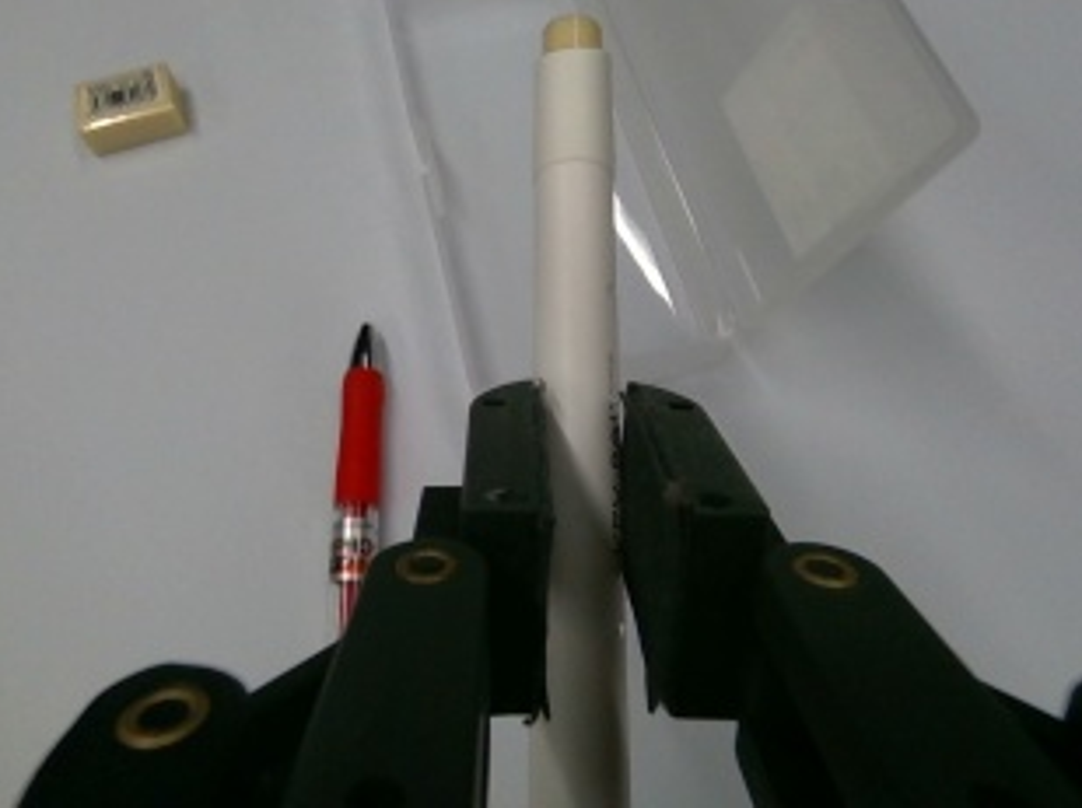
### When rendering a z-buffer whose values increase with distance from the camera, which has the larger value, the red pen located at (358, 466) or the white stick-like pen located at (579, 739)?
the red pen

### If the camera focused exactly on the white stick-like pen located at (579, 739), would the red pen located at (358, 466) be blurred because it lies in front of the focus or behind the focus?
behind the focus

### Is it false that the red pen located at (358, 466) sits left of the photo's centre?
no

### If I tell a helper to swap the white stick-like pen located at (579, 739) with the red pen located at (358, 466), in which direction would they carry the red pen located at (358, 466) across the image, left or right?
right

